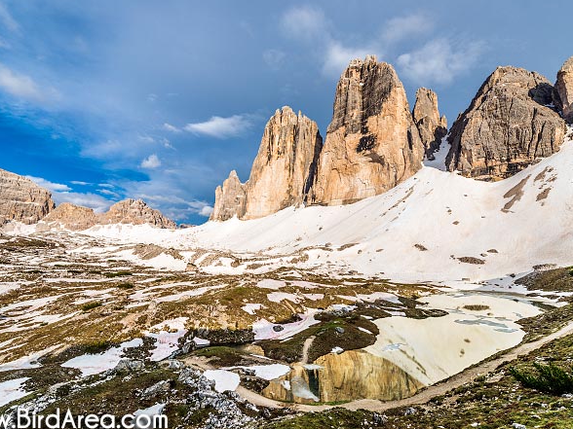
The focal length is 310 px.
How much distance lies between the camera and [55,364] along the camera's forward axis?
36126mm

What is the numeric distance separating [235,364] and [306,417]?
15.7 meters

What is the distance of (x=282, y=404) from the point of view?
23799 millimetres

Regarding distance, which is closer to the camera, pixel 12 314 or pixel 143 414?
pixel 143 414

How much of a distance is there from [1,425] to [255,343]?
95.6ft

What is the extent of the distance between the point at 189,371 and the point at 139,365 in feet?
28.6

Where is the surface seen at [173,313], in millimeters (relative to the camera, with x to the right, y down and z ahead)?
(-19612, 17513, 52172)

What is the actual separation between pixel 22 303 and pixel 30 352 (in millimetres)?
47208

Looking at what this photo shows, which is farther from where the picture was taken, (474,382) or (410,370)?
(410,370)

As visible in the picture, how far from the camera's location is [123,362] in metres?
31.9

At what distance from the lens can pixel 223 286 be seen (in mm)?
75473

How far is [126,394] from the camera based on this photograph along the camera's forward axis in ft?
72.7

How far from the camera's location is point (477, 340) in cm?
4333

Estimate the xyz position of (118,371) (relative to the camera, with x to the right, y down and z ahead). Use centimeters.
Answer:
(-1680, 1579, 2965)

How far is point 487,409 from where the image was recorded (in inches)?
707

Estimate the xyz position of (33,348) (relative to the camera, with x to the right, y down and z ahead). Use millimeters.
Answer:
(-35553, 19086, 41385)

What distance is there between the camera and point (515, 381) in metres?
22.1

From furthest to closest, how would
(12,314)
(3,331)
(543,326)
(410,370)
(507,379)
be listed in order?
(12,314), (3,331), (543,326), (410,370), (507,379)

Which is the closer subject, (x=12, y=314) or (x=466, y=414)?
(x=466, y=414)

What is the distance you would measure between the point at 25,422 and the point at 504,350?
148ft

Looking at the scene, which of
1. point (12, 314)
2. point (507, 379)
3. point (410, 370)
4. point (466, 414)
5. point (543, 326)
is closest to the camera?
point (466, 414)

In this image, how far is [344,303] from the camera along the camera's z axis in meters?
66.5

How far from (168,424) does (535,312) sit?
213ft
